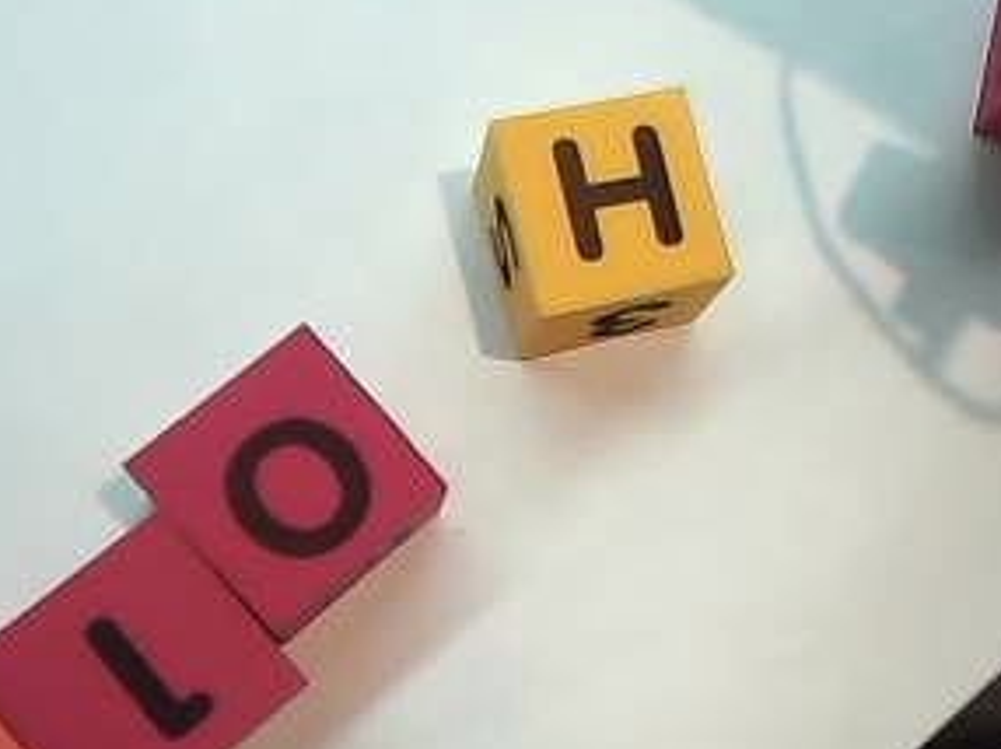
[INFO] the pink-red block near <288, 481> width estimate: 5 cm
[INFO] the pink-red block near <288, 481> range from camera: 36 cm
